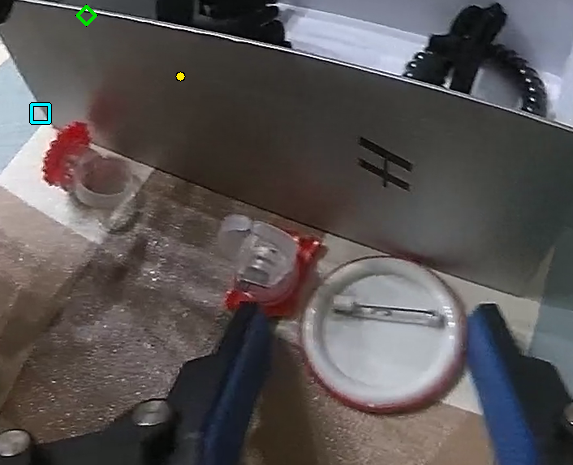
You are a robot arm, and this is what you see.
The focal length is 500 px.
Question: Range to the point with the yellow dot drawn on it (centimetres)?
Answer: 11.3 centimetres from the camera.

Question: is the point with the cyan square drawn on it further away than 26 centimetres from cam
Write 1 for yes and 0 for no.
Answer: 0

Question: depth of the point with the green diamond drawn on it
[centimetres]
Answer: It's about 11.1 centimetres away.

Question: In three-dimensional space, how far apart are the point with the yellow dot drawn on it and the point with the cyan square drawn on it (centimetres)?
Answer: Around 10.9 centimetres.

